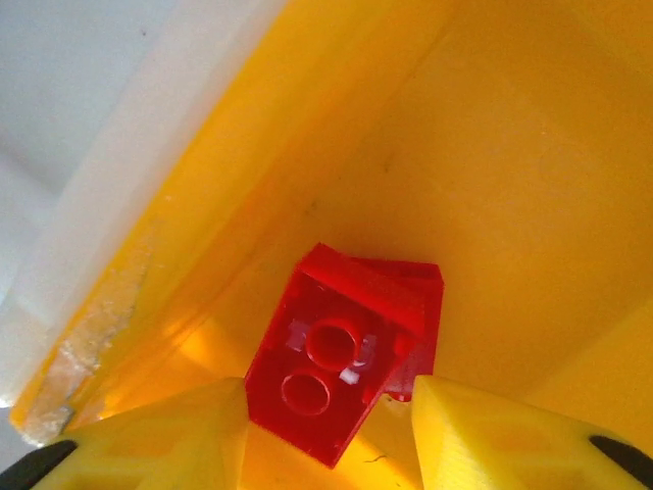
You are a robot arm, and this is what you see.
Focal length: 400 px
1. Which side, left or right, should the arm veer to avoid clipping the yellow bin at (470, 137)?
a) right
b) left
b
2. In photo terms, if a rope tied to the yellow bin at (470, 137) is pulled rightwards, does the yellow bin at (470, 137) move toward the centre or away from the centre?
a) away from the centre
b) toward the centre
a
